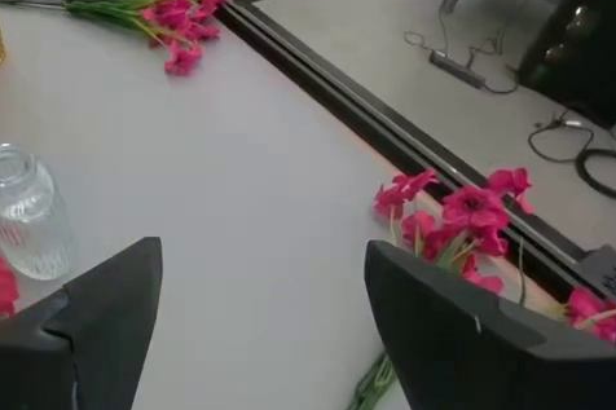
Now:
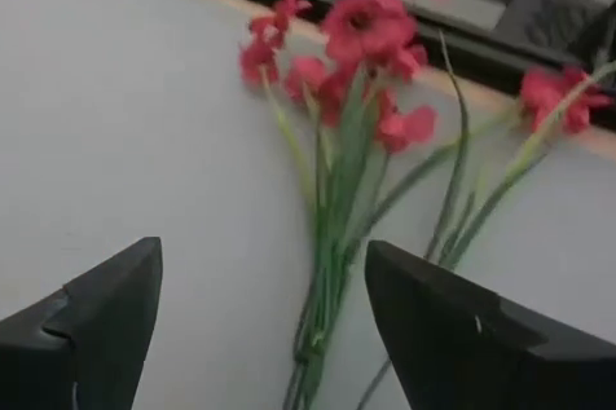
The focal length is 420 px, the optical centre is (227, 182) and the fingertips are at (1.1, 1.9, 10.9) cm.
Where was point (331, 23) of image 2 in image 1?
[452, 199]
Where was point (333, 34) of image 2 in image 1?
[450, 206]
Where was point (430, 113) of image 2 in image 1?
[500, 283]
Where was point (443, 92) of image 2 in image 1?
[511, 278]
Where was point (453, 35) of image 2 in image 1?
[532, 246]
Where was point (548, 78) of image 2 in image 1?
[591, 299]
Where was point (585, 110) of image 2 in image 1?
[615, 332]
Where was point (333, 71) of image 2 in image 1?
[439, 229]
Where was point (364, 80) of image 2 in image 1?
[462, 241]
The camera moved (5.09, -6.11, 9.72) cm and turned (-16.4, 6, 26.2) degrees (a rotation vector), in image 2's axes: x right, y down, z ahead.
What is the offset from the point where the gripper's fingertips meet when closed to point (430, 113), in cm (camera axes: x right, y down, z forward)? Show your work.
In image 1: (500, 283)
Lens distortion: small
With the camera's turn undone = (500, 283) rotated by (16.4, -6, -26.2) degrees = (434, 48)
Parallax in y = 48 − 113 = -65 px
Pixels from centre = 48 − 182 = -134 px
Depth = (focal length × move down − pixels from centre × move ahead) / parallax = (420 × (-6.11) − (-134) × 9.72) / (-65) = (-2566.2 − (-1302.48)) / (-65) = -1263.72 / (-65) = 19.4 cm
Right of the camera = (x − centre x) × depth / focal length = (430 − 227) × 19.4 / 420 = 9.4 cm
Down from the camera = (y − centre y) × depth / focal length = (113 − 182) × 19.4 / 420 = -3.2 cm
Offset = (right, down, depth) − fingertips = (9.4, -3.2, 19.4) − (1.1, 1.9, 10.9) = (8.3, -5.1, 8.5) cm
If I closed now, would that point be between the fingertips? no
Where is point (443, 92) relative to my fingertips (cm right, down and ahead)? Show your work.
In image 1: (511, 278)
Lens distortion: small
With the camera's turn undone = (511, 278) rotated by (16.4, -6, -26.2) degrees = (442, 39)
Parallax in y = 39 − 92 = -53 px
Pixels from centre = 39 − 182 = -143 px
Depth = (focal length × move down − pixels from centre × move ahead) / parallax = (420 × (-6.11) − (-143) × 9.72) / (-53) = (-2566.2 − (-1389.96)) / (-53) = -1176.24 / (-53) = 22.2 cm
Right of the camera = (x − centre x) × depth / focal length = (443 − 227) × 22.2 / 420 = 11.4 cm
Down from the camera = (y − centre y) × depth / focal length = (92 − 182) × 22.2 / 420 = -4.8 cm
Offset = (right, down, depth) − fingertips = (11.4, -4.8, 22.2) − (1.1, 1.9, 10.9) = (10.3, -6.7, 11.3) cm
If I closed now, would that point be between the fingertips? no
